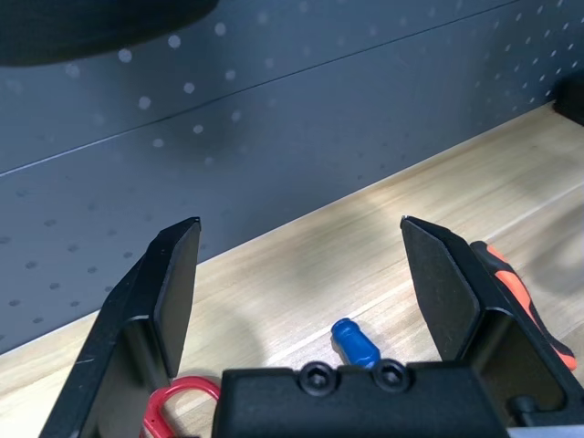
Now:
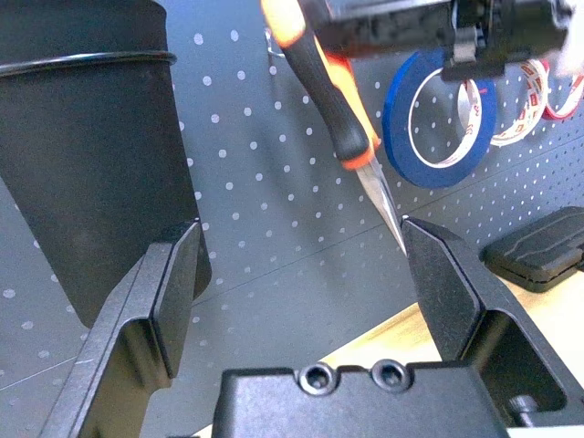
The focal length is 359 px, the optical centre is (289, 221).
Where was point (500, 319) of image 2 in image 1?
on the gripper
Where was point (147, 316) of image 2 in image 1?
on the gripper
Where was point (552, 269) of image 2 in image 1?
out of view
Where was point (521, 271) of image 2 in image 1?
out of view
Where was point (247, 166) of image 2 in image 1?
out of view
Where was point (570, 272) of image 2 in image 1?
out of view
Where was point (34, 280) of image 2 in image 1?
out of view
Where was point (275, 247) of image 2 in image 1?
[306, 29]
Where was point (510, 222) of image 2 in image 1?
out of view
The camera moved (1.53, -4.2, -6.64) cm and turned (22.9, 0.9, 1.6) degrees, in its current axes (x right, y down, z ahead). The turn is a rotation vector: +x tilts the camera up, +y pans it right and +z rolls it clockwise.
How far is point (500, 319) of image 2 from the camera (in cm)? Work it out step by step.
In image 1: it moves with the camera, so can't triangulate
Depth by eye ≈ 8.0 cm
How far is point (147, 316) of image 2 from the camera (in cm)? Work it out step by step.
In image 1: it moves with the camera, so can't triangulate
Depth by eye ≈ 8.0 cm
